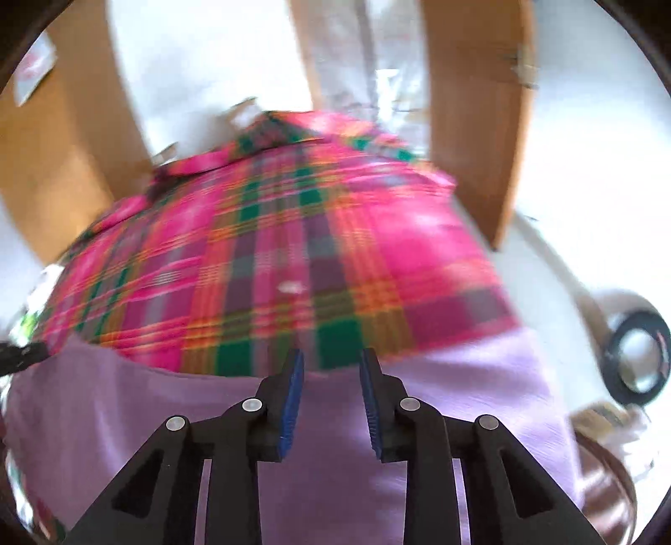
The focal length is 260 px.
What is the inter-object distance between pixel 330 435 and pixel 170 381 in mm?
114

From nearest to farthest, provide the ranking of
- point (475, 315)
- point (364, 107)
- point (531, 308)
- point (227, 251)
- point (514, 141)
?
point (475, 315)
point (227, 251)
point (514, 141)
point (531, 308)
point (364, 107)

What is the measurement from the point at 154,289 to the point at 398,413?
273mm

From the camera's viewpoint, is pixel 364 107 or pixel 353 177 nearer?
pixel 353 177

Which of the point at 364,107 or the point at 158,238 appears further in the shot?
the point at 364,107

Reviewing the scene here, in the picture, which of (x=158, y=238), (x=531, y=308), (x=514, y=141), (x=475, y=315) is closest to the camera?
(x=475, y=315)

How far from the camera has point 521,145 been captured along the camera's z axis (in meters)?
0.679

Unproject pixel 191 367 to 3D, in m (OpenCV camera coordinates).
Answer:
(-0.107, 0.060, 0.169)

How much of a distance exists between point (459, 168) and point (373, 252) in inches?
55.59

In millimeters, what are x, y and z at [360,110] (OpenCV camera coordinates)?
(176, -1180, 1421)

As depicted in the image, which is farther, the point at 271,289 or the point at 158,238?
the point at 158,238

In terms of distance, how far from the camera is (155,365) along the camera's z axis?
0.173 meters

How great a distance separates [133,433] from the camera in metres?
0.119

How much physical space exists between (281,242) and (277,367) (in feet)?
0.420

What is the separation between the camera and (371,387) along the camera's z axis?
0.090 m

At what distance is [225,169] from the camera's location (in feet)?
1.385

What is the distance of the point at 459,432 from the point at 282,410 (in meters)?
0.059

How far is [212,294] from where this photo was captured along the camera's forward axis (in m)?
0.215

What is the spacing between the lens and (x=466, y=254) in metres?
0.201

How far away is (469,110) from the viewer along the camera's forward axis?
0.930m

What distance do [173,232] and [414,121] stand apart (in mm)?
1836

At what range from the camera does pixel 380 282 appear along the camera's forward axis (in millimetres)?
195

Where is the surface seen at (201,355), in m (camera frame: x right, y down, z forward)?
(-0.101, 0.051, 0.175)
